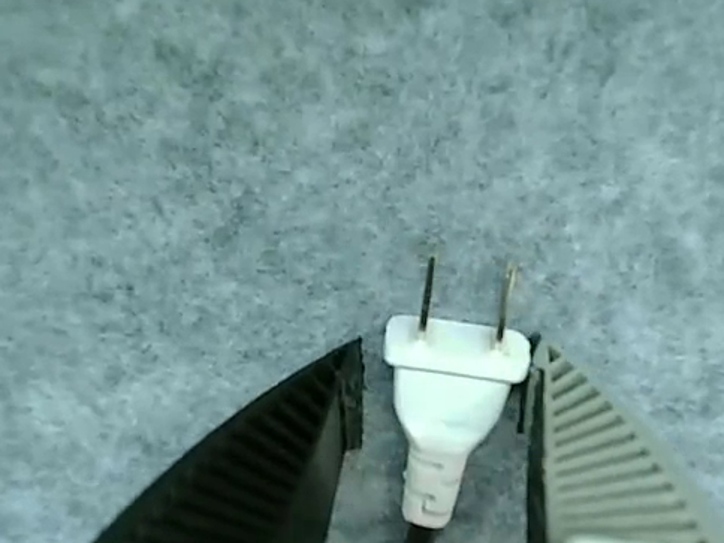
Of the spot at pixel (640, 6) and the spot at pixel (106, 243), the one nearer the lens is the spot at pixel (640, 6).
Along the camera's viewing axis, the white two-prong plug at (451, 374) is 4.5 inches out.
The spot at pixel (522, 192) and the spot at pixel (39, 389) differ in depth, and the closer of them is the spot at pixel (522, 192).
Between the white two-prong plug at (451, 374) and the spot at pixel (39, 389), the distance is 3.1 inches.
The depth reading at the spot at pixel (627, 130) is 4.1 inches.
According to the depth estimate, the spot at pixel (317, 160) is 4.4 inches from the camera.
